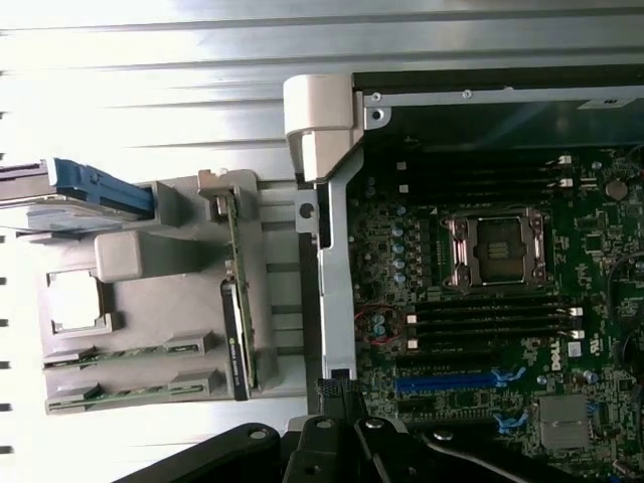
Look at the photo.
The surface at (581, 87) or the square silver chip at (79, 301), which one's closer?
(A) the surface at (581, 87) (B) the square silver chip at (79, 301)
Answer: A
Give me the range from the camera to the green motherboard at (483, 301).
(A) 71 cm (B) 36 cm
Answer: B
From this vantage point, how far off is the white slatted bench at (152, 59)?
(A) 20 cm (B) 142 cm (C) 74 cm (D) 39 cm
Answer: D
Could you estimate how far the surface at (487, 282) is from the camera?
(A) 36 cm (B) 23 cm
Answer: A
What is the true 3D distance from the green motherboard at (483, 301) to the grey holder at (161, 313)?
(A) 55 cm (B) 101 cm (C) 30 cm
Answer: C
